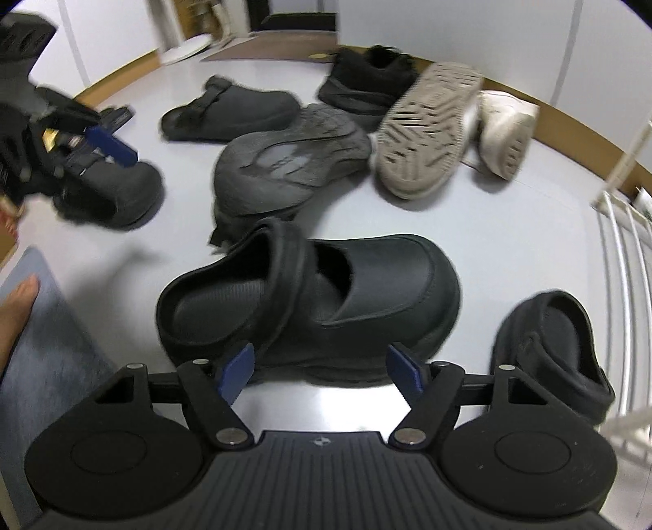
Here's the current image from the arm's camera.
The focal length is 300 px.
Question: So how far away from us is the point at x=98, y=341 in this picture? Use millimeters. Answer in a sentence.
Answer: In camera coordinates, the point at x=98, y=341 has a depth of 273 millimeters.

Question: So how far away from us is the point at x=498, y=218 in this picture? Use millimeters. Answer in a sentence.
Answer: In camera coordinates, the point at x=498, y=218 has a depth of 357 millimeters.

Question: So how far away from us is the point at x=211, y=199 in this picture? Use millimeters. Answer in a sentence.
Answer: In camera coordinates, the point at x=211, y=199 has a depth of 389 millimeters.

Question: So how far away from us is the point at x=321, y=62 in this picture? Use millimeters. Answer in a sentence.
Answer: In camera coordinates, the point at x=321, y=62 has a depth of 723 millimeters.

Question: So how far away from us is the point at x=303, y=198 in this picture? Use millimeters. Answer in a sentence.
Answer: In camera coordinates, the point at x=303, y=198 has a depth of 268 millimeters.

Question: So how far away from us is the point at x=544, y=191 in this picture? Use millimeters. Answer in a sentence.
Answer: In camera coordinates, the point at x=544, y=191 has a depth of 393 millimeters.

